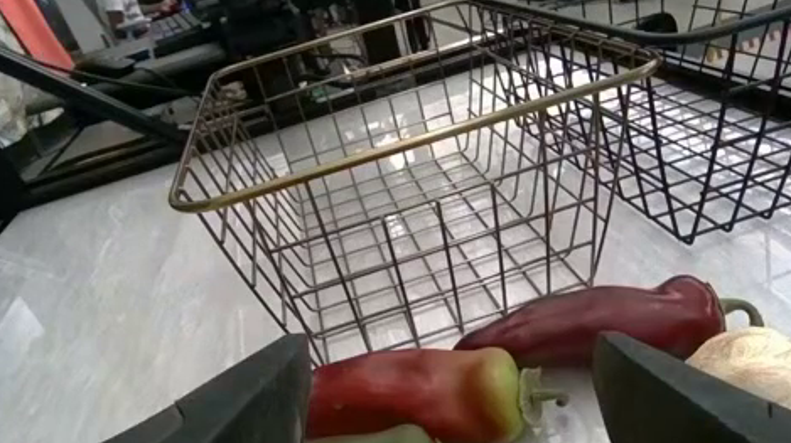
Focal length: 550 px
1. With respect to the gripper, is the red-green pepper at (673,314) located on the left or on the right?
Right
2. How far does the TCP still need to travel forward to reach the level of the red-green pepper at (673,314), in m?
Approximately 0.119 m
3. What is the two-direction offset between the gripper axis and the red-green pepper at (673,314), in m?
Right by 0.111 m / down by 0.047 m
